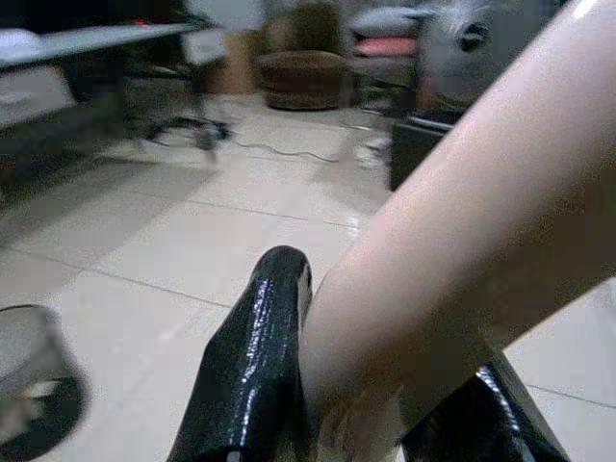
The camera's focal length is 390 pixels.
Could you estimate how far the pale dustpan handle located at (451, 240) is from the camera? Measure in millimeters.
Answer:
71 mm
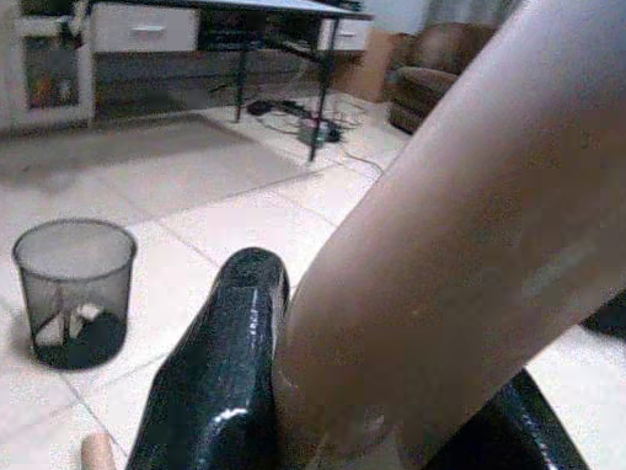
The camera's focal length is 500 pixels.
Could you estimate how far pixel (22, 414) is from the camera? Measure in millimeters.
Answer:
918 mm
